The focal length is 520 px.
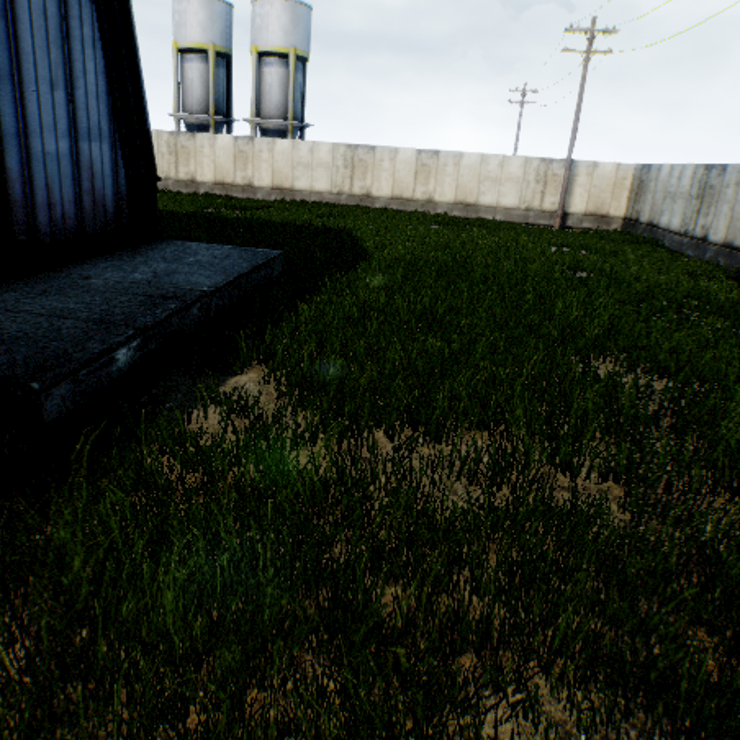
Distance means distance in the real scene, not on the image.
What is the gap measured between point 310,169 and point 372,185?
152 inches

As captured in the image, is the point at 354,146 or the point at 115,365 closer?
the point at 115,365

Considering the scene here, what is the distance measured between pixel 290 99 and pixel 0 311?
1289 inches

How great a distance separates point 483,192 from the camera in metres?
29.4

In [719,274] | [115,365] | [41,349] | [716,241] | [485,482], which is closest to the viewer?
[485,482]

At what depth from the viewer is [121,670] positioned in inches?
111

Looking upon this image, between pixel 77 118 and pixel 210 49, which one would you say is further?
pixel 210 49

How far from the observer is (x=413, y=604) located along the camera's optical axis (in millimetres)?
3874

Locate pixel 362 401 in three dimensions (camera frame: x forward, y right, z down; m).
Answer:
(6.51, -0.11, 0.36)

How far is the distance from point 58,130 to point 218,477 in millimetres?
8203

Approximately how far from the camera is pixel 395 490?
14.8ft

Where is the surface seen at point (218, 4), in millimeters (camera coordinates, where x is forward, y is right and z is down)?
(32904, -10328, -24893)

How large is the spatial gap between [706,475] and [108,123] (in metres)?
11.9

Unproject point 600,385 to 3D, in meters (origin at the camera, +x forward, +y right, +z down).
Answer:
(7.12, 3.05, 0.17)

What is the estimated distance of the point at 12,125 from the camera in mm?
8053

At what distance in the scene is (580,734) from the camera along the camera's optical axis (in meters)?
3.12

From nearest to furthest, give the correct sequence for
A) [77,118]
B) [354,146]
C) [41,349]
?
1. [41,349]
2. [77,118]
3. [354,146]

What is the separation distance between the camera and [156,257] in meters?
10.7

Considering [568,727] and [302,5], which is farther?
[302,5]

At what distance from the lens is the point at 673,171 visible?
2332 cm

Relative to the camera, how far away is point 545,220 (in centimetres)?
2958

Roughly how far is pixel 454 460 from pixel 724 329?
826cm

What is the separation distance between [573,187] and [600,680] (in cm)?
3006
